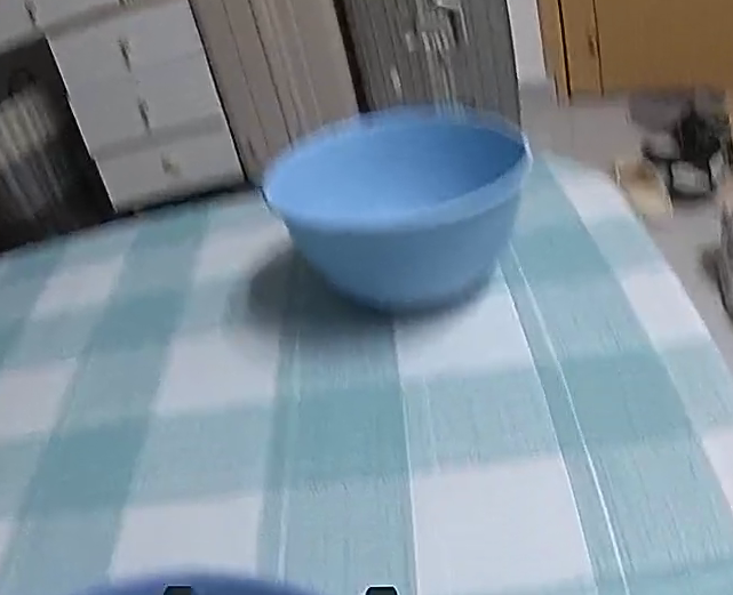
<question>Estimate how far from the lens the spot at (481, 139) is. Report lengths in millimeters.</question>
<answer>472</answer>
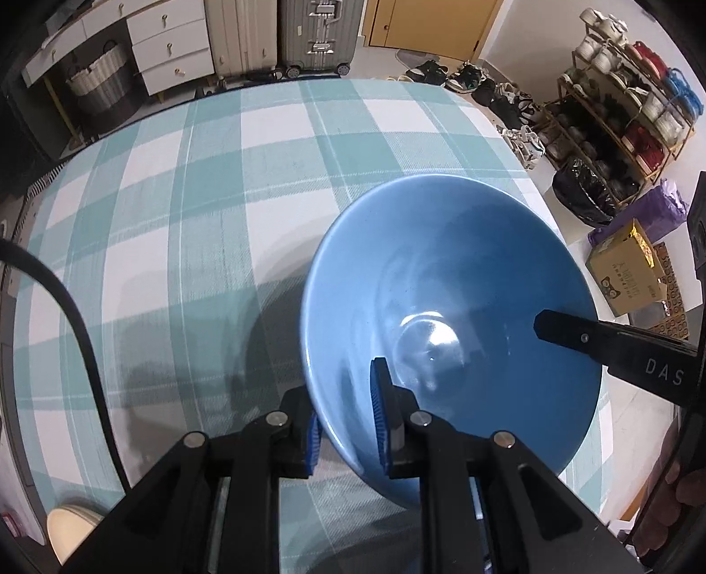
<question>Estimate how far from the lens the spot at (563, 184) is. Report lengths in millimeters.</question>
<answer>656</answer>
